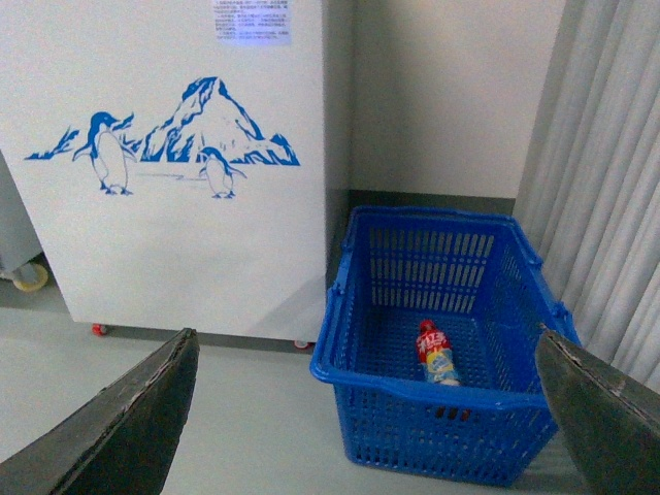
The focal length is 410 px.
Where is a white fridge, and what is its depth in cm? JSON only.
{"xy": [175, 131], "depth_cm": 59.1}
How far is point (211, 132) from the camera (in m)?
0.59
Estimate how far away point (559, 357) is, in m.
0.09
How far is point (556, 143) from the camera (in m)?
0.84
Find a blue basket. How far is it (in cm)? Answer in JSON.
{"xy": [461, 270], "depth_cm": 86.8}
